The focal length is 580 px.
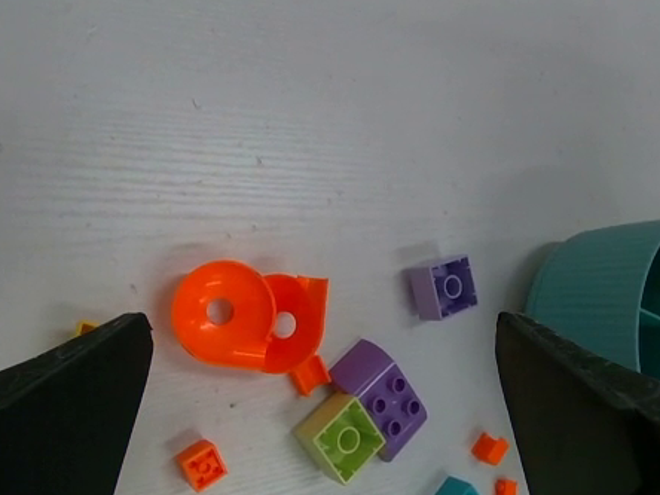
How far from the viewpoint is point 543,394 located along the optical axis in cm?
11.5

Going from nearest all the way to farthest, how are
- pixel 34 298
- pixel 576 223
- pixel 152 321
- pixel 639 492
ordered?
pixel 639 492, pixel 34 298, pixel 152 321, pixel 576 223

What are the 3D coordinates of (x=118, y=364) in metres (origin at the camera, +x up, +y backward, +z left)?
(-0.027, -0.132, 0.048)

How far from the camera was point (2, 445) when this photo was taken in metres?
0.087

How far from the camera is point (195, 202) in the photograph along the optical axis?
0.920ft

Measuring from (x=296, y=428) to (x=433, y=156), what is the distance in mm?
181

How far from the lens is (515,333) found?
133mm

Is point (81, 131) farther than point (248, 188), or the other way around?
point (248, 188)

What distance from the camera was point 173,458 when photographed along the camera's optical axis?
10.42 inches

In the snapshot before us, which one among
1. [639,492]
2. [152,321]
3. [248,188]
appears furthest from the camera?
[248,188]

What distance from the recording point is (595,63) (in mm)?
453

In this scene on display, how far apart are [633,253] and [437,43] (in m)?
0.174

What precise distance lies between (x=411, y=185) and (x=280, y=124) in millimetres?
90

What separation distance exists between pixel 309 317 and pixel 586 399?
192mm

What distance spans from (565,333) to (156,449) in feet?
0.751

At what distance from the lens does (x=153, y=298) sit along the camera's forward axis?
0.267m

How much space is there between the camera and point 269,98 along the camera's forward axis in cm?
30.5

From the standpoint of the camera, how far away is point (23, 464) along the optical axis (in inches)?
3.65

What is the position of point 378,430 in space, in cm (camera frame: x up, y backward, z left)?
(-9.5, -29.8, -2.5)

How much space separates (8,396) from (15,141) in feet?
0.604

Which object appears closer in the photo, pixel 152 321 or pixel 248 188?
pixel 152 321

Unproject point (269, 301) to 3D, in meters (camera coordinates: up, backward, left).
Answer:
(-0.025, -0.270, 0.028)

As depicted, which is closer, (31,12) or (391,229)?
(31,12)
